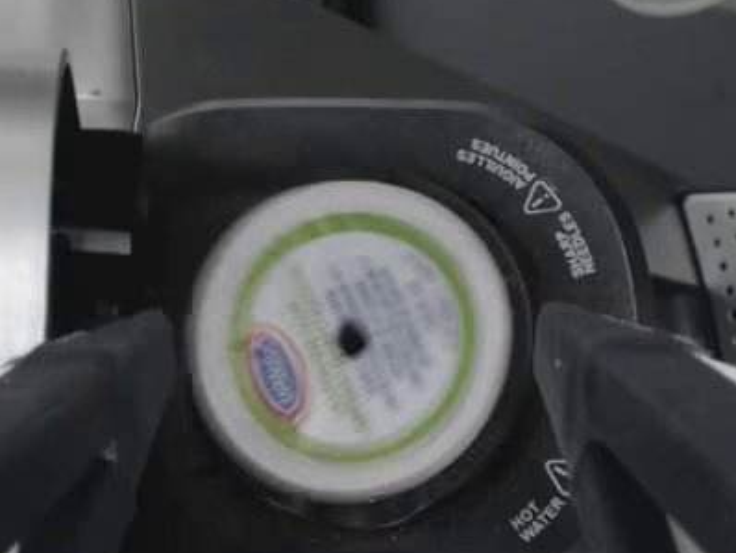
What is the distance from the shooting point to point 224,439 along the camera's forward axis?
0.19 meters

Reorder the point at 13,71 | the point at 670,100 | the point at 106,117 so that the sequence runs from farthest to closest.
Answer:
the point at 670,100 > the point at 106,117 > the point at 13,71

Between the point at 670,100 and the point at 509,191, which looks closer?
the point at 509,191

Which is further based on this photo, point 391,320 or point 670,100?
point 670,100

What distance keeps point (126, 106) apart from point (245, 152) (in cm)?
6.0

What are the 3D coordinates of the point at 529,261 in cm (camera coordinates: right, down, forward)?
(2.7, -0.2, 19.6)

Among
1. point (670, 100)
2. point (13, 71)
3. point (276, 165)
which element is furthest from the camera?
point (670, 100)

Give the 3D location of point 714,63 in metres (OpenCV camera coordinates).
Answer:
(0.133, -0.082, 0.455)

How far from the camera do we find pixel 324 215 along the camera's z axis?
191 millimetres

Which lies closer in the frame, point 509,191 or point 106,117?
point 509,191

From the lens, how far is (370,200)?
7.49 inches

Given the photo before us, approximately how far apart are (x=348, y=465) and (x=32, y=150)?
7.0 cm

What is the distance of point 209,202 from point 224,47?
0.274ft

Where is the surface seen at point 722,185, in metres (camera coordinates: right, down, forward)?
(0.133, -0.034, 0.447)

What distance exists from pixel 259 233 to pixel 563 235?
5.0 centimetres

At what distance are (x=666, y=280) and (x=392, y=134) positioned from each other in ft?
0.75

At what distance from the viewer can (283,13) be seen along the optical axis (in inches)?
11.40

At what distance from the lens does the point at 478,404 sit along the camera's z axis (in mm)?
186

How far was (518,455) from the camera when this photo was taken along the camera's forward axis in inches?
7.50

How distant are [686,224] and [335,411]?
26.6 centimetres

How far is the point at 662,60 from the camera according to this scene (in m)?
0.47

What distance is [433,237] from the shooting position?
0.620ft

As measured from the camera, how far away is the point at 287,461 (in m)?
0.19
